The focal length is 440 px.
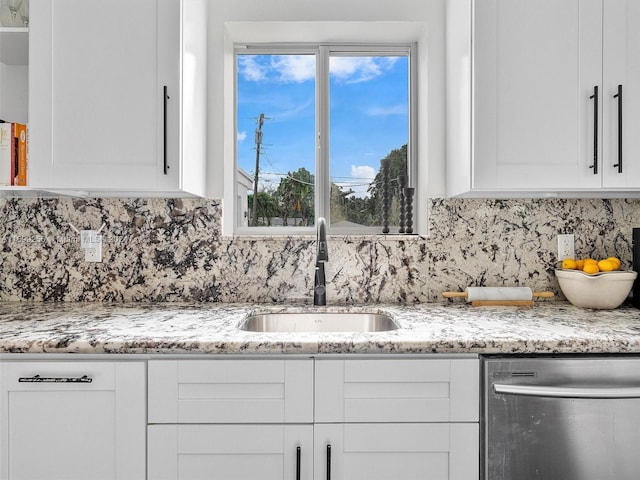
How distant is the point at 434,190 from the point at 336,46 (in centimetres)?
88

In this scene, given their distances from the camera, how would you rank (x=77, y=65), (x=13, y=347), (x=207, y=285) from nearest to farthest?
(x=13, y=347), (x=77, y=65), (x=207, y=285)

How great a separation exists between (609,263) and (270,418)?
1.49 m

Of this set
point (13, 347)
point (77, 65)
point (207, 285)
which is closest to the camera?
point (13, 347)

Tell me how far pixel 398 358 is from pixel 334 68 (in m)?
1.52

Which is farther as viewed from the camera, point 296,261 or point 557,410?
point 296,261

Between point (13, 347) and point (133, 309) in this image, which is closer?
point (13, 347)

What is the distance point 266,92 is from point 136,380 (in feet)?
4.94

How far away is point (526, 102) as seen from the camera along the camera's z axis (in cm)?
164

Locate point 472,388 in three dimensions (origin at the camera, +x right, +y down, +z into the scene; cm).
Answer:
(46, 45, 133)

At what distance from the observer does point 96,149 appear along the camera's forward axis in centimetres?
159

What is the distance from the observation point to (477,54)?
1.64 meters

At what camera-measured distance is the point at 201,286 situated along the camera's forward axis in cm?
199

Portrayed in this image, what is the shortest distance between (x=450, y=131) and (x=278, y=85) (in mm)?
890

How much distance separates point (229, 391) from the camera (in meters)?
1.33

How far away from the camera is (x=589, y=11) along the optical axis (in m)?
1.64

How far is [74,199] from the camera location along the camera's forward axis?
1988 mm

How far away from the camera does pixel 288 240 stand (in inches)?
79.5

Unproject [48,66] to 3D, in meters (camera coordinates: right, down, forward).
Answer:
(-0.98, -0.63, 1.58)

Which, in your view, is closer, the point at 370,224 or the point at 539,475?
the point at 539,475

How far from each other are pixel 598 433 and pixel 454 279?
83 cm

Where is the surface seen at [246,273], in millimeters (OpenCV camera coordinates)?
(-336, 153, 2004)

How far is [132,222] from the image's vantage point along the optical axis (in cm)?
199
